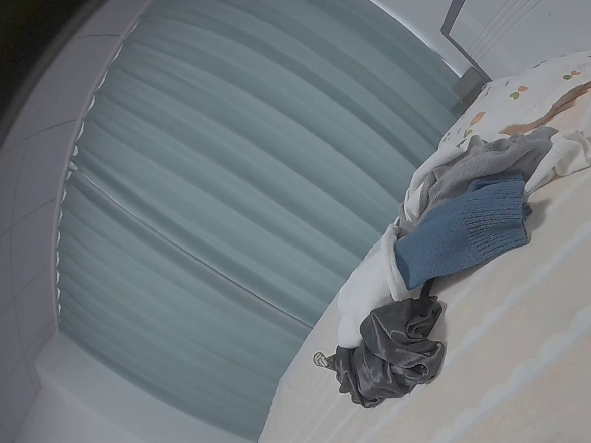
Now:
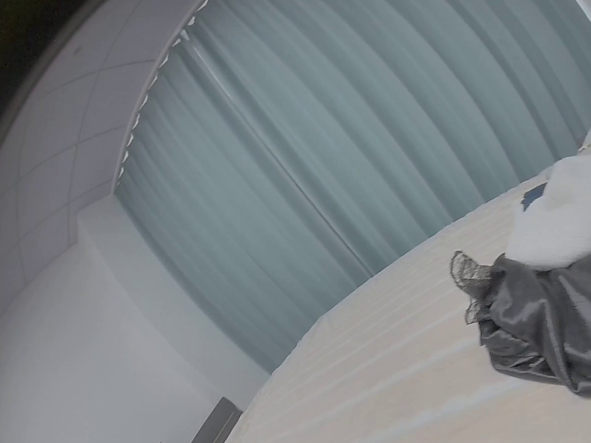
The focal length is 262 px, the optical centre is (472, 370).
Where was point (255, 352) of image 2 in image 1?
[239, 429]
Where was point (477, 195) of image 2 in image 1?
[373, 231]
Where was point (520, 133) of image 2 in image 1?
[391, 166]
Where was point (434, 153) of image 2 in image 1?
[325, 209]
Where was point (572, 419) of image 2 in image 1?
[368, 417]
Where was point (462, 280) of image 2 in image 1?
[324, 365]
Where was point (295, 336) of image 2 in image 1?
[267, 402]
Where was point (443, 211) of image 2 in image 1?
[350, 255]
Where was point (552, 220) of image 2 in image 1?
[347, 324]
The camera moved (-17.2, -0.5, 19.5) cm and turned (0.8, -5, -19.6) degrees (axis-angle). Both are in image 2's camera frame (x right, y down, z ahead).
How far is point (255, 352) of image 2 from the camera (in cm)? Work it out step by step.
In image 1: (239, 429)
Lens distortion: too large to triangulate
Estimated depth ≈ 196.3 cm
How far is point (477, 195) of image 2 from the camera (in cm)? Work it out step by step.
In image 1: (373, 231)
Lens distortion: too large to triangulate
Estimated depth ≈ 117.7 cm
